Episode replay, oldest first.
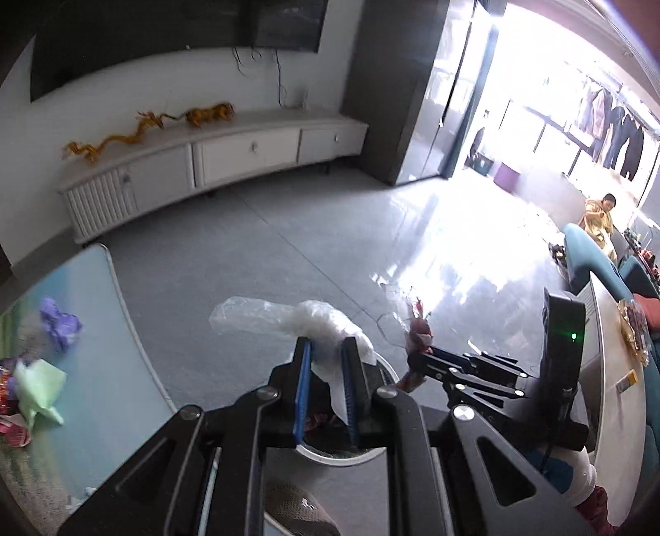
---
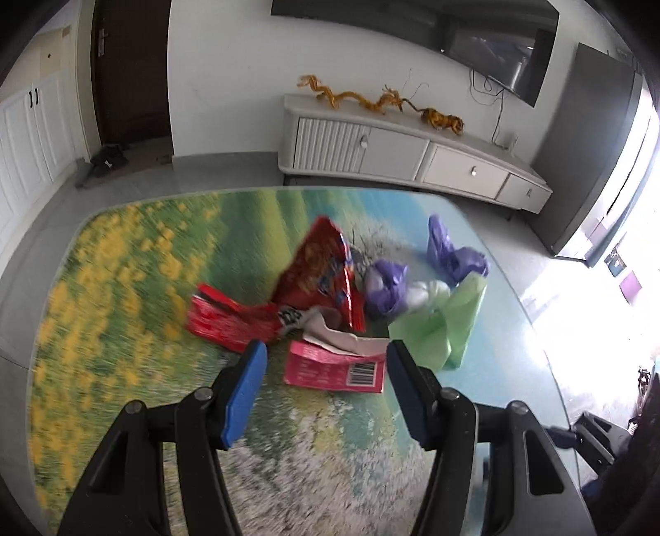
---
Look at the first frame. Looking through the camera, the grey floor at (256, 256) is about 98.7 centimetres away.
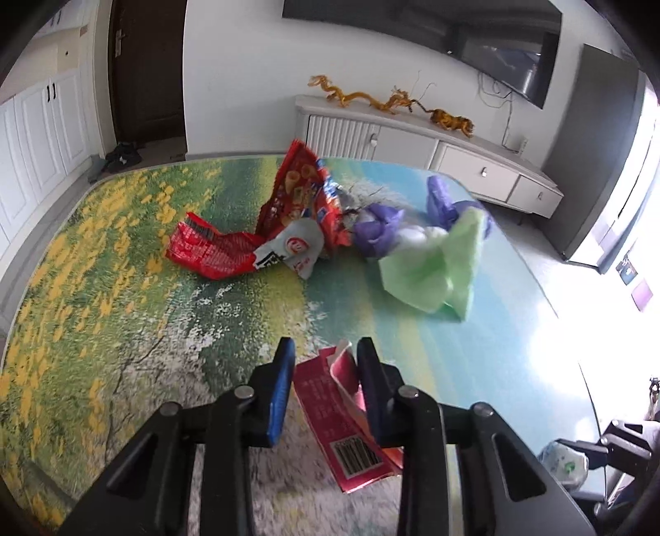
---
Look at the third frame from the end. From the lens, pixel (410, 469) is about 4.6 centimetres away.
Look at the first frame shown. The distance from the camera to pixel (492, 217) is 183.5 centimetres.
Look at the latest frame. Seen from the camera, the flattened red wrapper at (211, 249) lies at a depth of 17.1 centimetres.
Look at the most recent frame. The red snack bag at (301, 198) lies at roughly 16.8 centimetres from the camera.
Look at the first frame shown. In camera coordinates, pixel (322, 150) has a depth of 141.4 centimetres.
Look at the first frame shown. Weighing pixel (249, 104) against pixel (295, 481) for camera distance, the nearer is pixel (295, 481).
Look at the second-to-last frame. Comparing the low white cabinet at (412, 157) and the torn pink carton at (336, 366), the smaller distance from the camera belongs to the torn pink carton.
